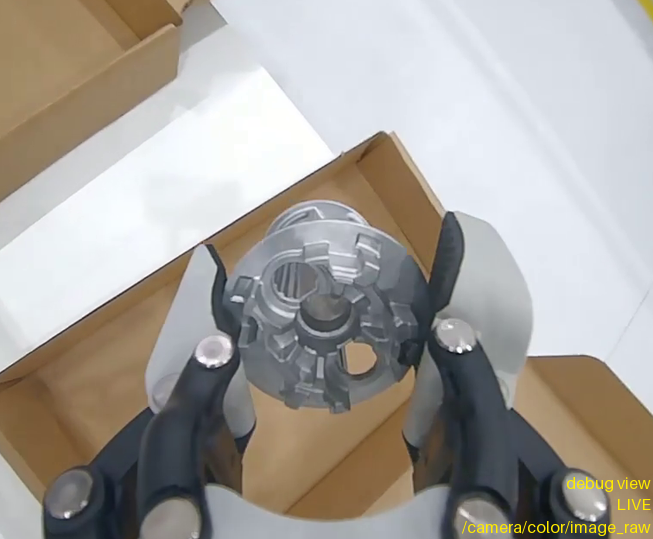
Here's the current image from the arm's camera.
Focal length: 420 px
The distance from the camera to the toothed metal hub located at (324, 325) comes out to 4.5 in.
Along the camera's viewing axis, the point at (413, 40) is 39.4 in out.
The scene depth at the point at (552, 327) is 42.4 in.
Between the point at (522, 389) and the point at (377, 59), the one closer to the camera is the point at (522, 389).
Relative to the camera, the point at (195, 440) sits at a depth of 2.9 in.
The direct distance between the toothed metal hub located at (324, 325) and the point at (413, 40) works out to 42.9 in.
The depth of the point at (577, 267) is 43.7 in.
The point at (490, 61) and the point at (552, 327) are 29.0 in apart.
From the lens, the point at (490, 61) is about 41.9 in away.
